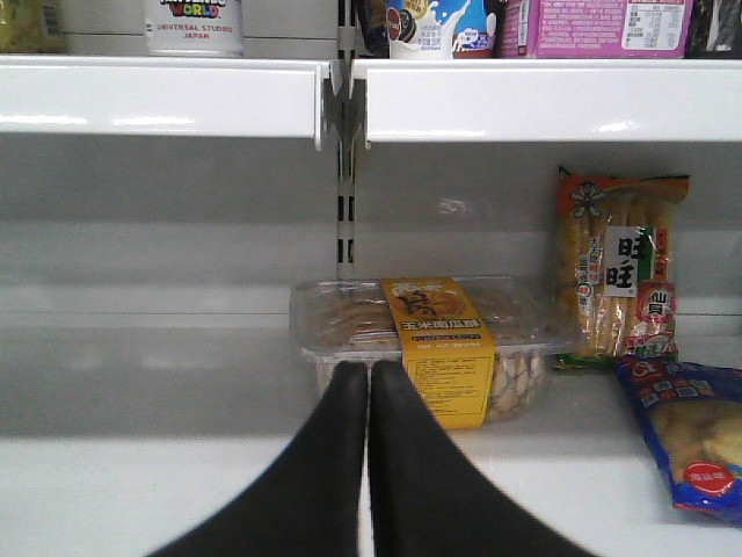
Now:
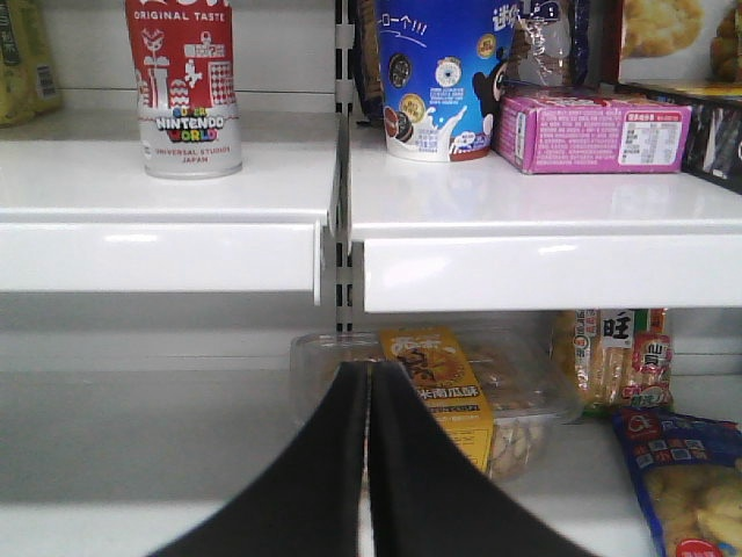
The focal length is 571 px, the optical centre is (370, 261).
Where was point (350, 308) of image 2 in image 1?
[351, 264]
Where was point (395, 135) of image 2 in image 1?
[398, 36]
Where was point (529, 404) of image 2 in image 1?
[531, 337]
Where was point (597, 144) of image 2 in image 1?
[601, 26]
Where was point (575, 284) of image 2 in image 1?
[581, 118]
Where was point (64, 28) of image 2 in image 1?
out of view
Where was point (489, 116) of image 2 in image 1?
[492, 15]
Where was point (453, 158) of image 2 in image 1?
[457, 56]
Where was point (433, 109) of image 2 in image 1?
[435, 3]
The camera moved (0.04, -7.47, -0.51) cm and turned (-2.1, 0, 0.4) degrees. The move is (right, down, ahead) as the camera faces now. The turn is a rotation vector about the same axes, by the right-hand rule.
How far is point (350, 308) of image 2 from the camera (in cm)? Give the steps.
In image 1: (351, 264)
Lens distortion: small
Corrected for the turn = (351, 264) rotated by (2.1, 0, -0.4) degrees = (351, 243)
Shift in y = 243 − 308 = -65 px
Pixels from centre = 243 − 261 = -18 px
Depth = (focal length × move down − pixels from centre × move ahead) / shift = (571 × (-7.47) − (-18) × (-0.51)) / (-65) = (-4265.37 − 9.18) / (-65) = -4274.55 / (-65) = 65.8 cm
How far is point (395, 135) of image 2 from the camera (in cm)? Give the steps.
In image 1: (398, 36)
Lens distortion: small
Corrected for the turn = (398, 36) rotated by (2.1, 0, -0.4) degrees = (397, 11)
Shift in y = 11 − 135 = -124 px
Pixels from centre = 11 − 261 = -250 px
Depth = (focal length × move down − pixels from centre × move ahead) / shift = (571 × (-7.47) − (-250) × (-0.51)) / (-124) = (-4265.37 − 127.5) / (-124) = -4392.87 / (-124) = 35.4 cm
